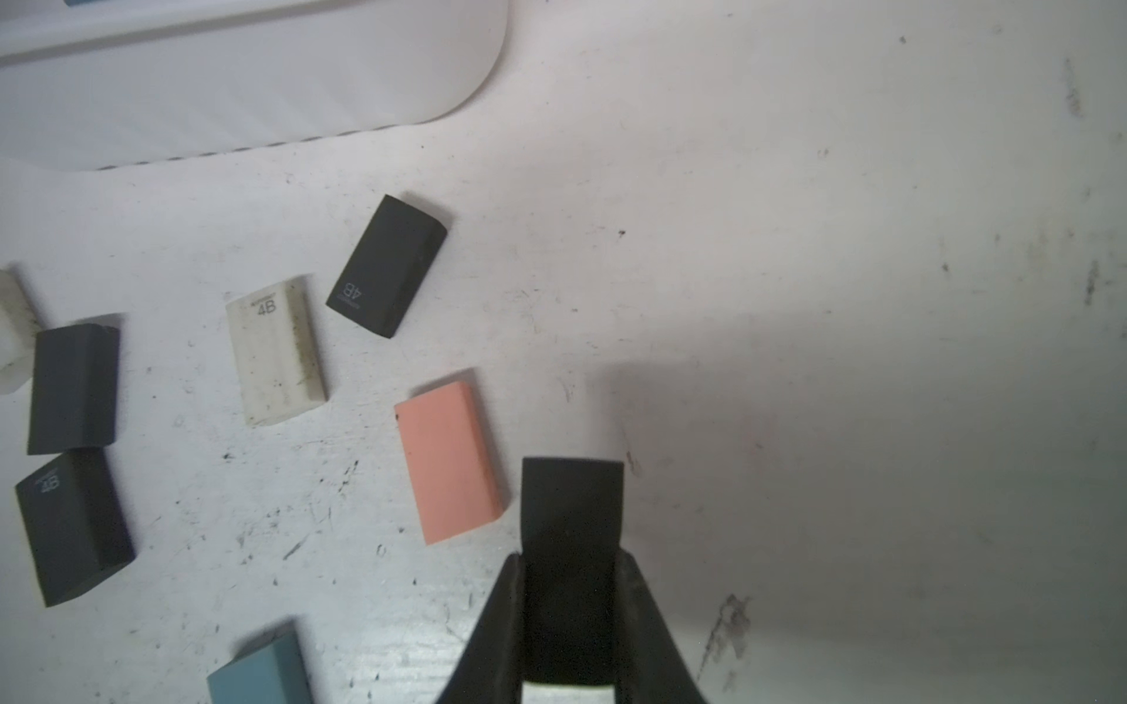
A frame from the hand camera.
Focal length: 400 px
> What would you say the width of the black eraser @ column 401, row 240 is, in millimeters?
26 mm, roughly.
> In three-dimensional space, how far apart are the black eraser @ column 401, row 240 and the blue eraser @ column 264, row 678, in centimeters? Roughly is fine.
approx 14 cm
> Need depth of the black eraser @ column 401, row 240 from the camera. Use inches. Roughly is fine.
6 in.
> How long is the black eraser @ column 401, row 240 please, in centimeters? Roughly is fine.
Estimated 4 cm.
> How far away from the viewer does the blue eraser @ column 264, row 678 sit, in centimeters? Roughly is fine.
Close to 13 cm.
